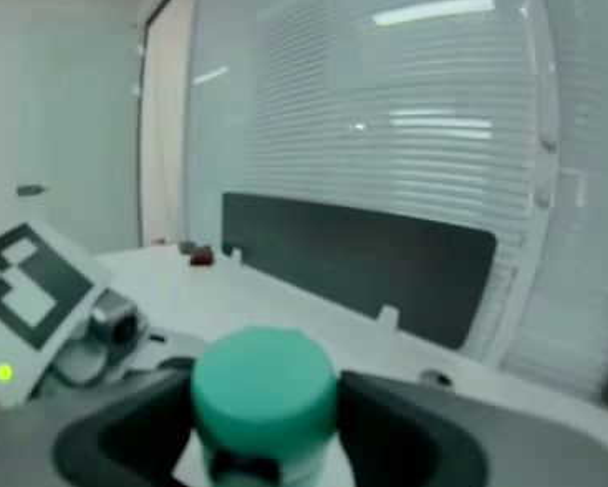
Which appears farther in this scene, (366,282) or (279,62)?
(279,62)

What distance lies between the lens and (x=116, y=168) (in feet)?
5.09

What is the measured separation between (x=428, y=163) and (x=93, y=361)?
572 millimetres

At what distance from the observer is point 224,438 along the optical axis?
0.237ft

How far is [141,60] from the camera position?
1.49m

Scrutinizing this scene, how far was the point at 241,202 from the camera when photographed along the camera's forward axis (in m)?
0.79

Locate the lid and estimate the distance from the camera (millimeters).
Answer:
(262, 393), 83 millimeters

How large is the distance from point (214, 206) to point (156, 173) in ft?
4.95

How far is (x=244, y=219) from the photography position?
2.593 ft

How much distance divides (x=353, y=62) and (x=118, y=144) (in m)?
1.85

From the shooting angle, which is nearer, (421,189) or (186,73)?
(421,189)

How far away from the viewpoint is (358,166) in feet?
1.89

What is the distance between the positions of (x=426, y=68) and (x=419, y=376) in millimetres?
591

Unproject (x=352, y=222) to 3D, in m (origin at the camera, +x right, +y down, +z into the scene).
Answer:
(0.107, -0.046, 0.557)

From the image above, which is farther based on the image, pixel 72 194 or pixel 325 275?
pixel 72 194

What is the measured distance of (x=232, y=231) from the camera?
83.9cm

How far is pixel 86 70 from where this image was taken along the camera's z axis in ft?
3.96

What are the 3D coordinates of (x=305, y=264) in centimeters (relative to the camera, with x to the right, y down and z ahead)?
(0.5, 5.5, 65.9)
